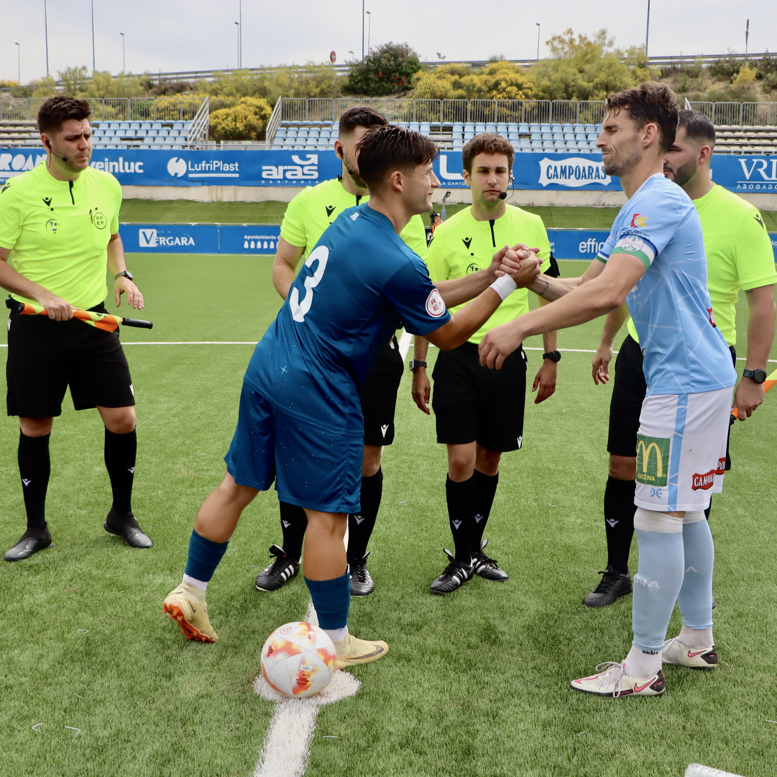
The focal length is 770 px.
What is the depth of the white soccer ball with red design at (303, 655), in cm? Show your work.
Edge pixels: (298, 621), (298, 698)
Real size ≈ 29.0 cm
Size in the image = 698 − 621 = 77 px
Distance from the camera = focal length × real size ÷ size in the image = 770 × 29.0 ÷ 77 = 290.0 cm
